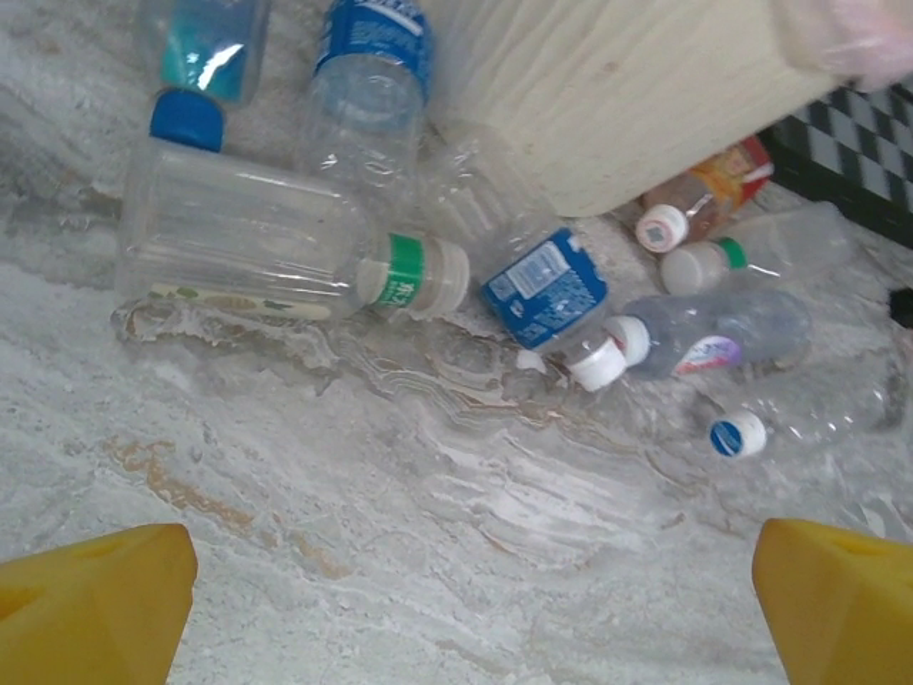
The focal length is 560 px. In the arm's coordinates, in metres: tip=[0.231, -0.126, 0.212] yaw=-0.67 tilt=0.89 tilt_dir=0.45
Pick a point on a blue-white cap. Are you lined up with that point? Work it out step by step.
Blue-white cap: pixel (189, 117)
Going straight down, the gripper lands at: (269, 541)
Gap right in the picture: about -0.062 m
Gap up in the picture: about 0.180 m
Picture right, in the arm's axes = (cos(yaw), sin(yaw)) = (cos(-0.67), sin(-0.67)) = (0.784, -0.621)
Picture up, in the arm's axes = (-sin(yaw), cos(yaw)) = (0.621, 0.784)
Move = gap right * picture right + gap up * picture up = -0.062 * (0.784, -0.621) + 0.180 * (0.621, 0.784) = (0.063, 0.180) m
Goal = tip + move = (0.231, -0.126) + (0.063, 0.180) = (0.294, 0.054) m
Length of the move = sqrt(0.063^2 + 0.180^2) = 0.191 m
Lined up (within 0.02 m)? 0.191 >= 0.02, so no
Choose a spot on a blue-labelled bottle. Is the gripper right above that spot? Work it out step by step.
Blue-labelled bottle: pixel (201, 49)
Going straight down, the gripper lands at: (269, 541)
Gap right in the picture: about -0.062 m
Gap up in the picture: about 0.214 m
Picture right, in the arm's axes = (cos(yaw), sin(yaw)) = (cos(-0.67), sin(-0.67)) = (0.784, -0.621)
Picture up, in the arm's axes = (-sin(yaw), cos(yaw)) = (0.621, 0.784)
Move = gap right * picture right + gap up * picture up = -0.062 * (0.784, -0.621) + 0.214 * (0.621, 0.784) = (0.084, 0.206) m
Goal = tip + move = (0.231, -0.126) + (0.084, 0.206) = (0.315, 0.080) m
Length of the move = sqrt(0.084^2 + 0.206^2) = 0.222 m
Lined up (within 0.02 m)? 0.222 >= 0.02, so no
